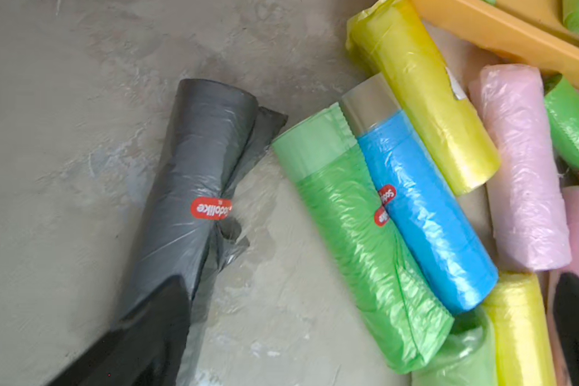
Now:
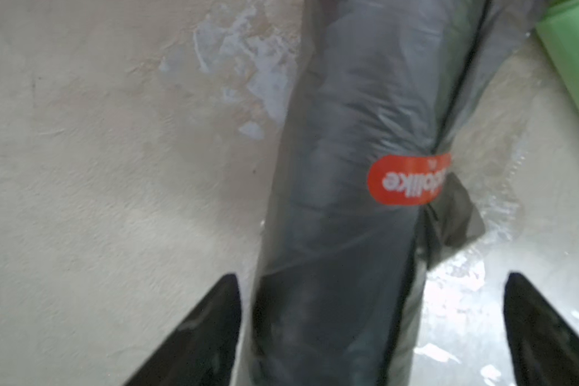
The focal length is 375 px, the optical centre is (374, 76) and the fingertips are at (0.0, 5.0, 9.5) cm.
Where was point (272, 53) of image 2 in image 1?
[138, 165]
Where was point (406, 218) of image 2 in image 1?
[206, 226]
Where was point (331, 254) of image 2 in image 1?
[168, 245]
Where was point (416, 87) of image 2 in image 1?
[215, 170]
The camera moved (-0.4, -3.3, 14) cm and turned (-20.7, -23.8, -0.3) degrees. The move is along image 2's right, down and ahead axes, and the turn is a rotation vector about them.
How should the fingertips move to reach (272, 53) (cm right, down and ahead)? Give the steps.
Same point in image 1: (138, 165)
Lens distortion: small
Corrected for the turn = (138, 165) rotated by (20.7, 23.8, 0.3) degrees = (322, 22)
Shift in x = 322 − 272 = 50 px
Pixels from centre = 322 − 374 = -52 px
Depth = (focal length × move right − pixels from centre × move ahead) ÷ shift = (375 × (-0.4) − (-52) × 14) ÷ 50 = (-150 − (-728)) ÷ 50 = 578 ÷ 50 = 11.6 cm
Right of the camera = (x − centre x) × depth ÷ focal length = (272 − 374) × 11.6 ÷ 375 = -3.2 cm
Down from the camera = (y − centre y) × depth ÷ focal length = (53 − 76) × 11.6 ÷ 375 = -0.7 cm
Offset = (right, down, depth) − fingertips = (-3.2, -0.7, 11.6) − (0.0, 5.0, 9.5) = (-3.2, -5.7, 2.1) cm
Between the fingers? no
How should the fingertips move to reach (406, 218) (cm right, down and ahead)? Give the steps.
Same point in image 1: (206, 226)
Lens distortion: small
Corrected for the turn = (206, 226) rotated by (20.7, 23.8, 0.3) degrees = (378, 75)
Shift in y = 75 − 218 = -143 px
Pixels from centre = 75 − 76 = -1 px
Depth = (focal length × move down − pixels from centre × move ahead) ÷ shift = (375 × (-3.3) − (-1) × 14) ÷ (-143) = (-1237.5 − (-14)) ÷ (-143) = -1223.5 ÷ (-143) = 8.6 cm
Right of the camera ≈ 0.8 cm
Down from the camera ≈ 3.0 cm
Offset = (right, down, depth) − fingertips = (0.8, 3.0, 8.6) − (0.0, 5.0, 9.5) = (0.8, -2.0, -0.9) cm
Between the fingers? no
